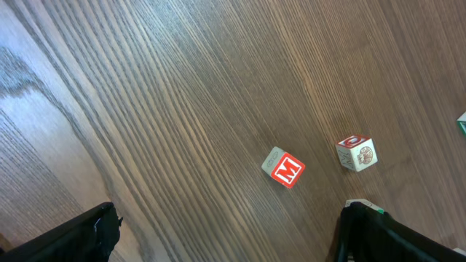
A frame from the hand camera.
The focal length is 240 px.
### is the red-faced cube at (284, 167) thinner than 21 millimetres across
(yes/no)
No

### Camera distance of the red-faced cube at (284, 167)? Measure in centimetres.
24.8 centimetres

